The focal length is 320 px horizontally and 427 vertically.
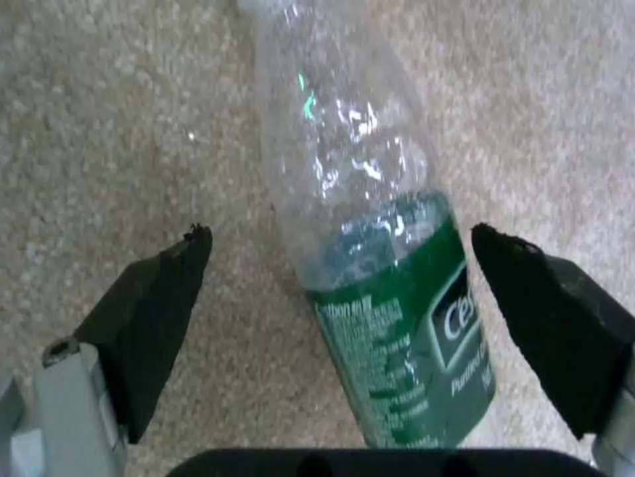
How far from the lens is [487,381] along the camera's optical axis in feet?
0.364

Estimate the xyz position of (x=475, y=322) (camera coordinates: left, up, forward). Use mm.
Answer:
(-54, -21, 110)

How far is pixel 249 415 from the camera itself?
0.475 feet

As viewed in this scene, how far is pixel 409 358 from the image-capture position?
10.0 cm

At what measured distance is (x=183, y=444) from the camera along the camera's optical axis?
13.4 cm

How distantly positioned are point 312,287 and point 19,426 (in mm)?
76

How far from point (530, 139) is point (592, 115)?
73 millimetres

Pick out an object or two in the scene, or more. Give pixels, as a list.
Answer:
- clear bottle (370, 265)

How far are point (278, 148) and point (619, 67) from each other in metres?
0.280

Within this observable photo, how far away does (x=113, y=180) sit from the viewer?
0.383 feet

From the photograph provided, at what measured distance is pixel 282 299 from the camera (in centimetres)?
14.7

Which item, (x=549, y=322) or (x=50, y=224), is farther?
(x=50, y=224)

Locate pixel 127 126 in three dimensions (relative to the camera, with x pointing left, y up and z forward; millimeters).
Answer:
(69, 31, 117)

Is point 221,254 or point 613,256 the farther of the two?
point 613,256

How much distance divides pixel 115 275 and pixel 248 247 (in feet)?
0.164

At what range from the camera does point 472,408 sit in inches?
4.20

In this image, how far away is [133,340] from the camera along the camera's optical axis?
7.3 centimetres

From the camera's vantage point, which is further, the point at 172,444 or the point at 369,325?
the point at 172,444
